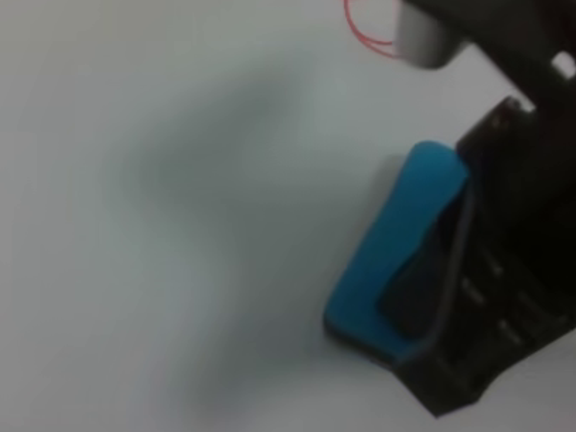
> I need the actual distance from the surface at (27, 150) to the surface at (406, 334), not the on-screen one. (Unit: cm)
20.4 cm
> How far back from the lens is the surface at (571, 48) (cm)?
27.0 cm
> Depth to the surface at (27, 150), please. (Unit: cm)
42.3 cm
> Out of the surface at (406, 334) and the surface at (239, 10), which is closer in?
the surface at (406, 334)
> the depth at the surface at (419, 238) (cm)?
40.5 cm
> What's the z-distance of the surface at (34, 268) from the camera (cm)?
39.6 cm
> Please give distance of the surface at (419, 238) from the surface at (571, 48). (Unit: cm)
15.1 cm
